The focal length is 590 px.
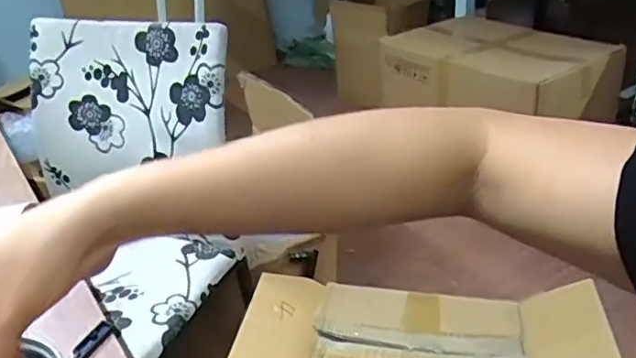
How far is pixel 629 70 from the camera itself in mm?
2067

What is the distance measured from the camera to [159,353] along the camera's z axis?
0.856 m

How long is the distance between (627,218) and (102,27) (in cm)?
95.7

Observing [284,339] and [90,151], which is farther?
[90,151]

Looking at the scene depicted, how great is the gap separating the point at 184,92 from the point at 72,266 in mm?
714

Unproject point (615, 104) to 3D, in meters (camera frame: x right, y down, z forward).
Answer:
(1.182, -0.297, 2.368)

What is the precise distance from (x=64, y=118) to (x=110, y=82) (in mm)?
120

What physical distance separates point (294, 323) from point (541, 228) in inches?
28.80

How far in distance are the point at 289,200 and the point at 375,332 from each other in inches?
28.49

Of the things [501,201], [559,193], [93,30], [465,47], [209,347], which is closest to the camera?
[559,193]

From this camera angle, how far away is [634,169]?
0.259 meters

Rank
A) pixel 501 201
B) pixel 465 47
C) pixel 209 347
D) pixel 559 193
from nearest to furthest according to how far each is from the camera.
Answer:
pixel 559 193 < pixel 501 201 < pixel 209 347 < pixel 465 47

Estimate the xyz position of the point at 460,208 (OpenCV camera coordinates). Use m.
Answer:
(0.081, 0.016, 0.338)

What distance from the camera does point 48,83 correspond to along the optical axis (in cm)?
106.9

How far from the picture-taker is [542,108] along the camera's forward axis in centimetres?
166.9

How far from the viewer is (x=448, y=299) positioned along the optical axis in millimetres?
1025

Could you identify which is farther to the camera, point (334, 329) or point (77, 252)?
point (334, 329)

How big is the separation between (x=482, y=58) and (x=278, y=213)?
150.8 cm

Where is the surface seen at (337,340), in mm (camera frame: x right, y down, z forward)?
(31, 261, 977)

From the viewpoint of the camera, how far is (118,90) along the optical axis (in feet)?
3.400

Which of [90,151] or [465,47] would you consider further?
[465,47]

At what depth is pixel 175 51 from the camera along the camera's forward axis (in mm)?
965

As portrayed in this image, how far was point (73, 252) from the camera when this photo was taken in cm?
28.6
